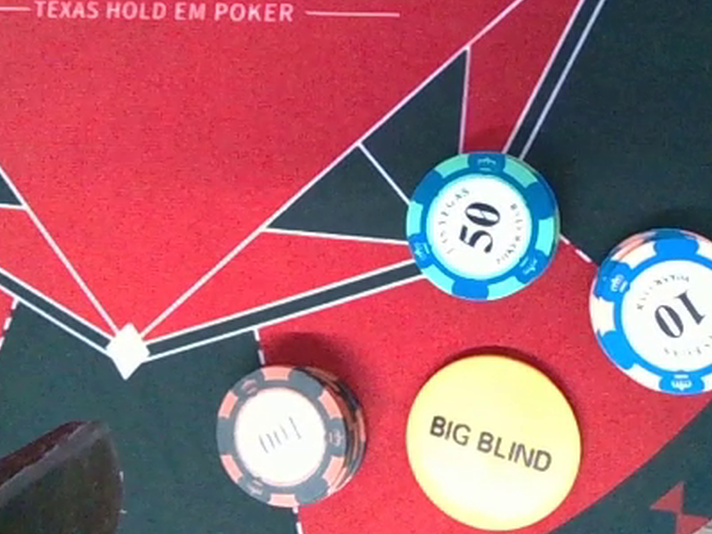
Where in the image can you see an orange BIG BLIND button?
(x=491, y=438)
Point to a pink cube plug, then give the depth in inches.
I don't see the pink cube plug anywhere in the frame.
